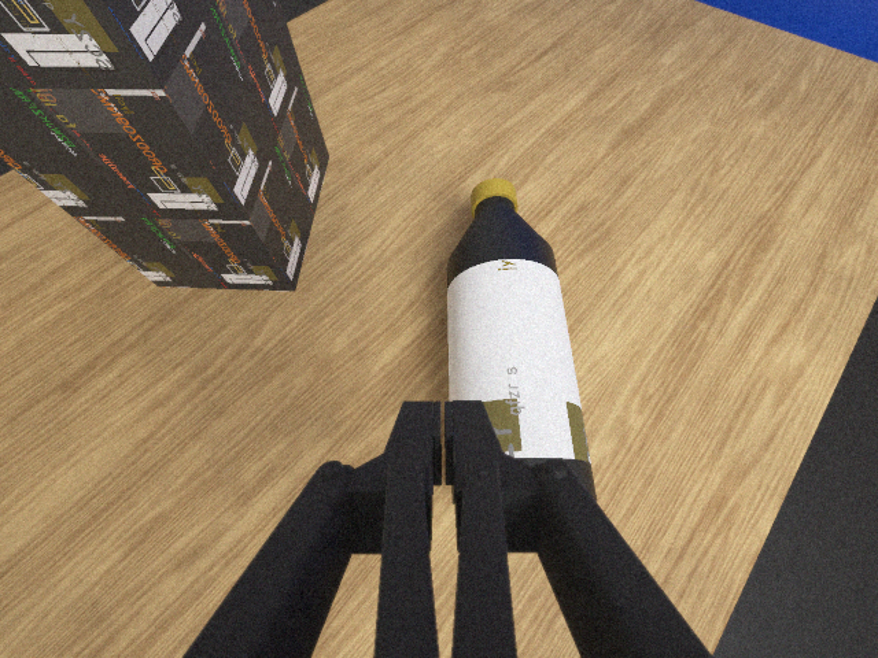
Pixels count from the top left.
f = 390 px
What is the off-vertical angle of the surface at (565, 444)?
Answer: roughly 61 deg
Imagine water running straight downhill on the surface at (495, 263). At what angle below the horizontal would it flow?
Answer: roughly 13 deg
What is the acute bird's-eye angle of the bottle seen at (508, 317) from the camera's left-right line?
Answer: roughly 89 deg
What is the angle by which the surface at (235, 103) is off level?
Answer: roughly 90 deg
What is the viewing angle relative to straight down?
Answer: roughly 27 deg
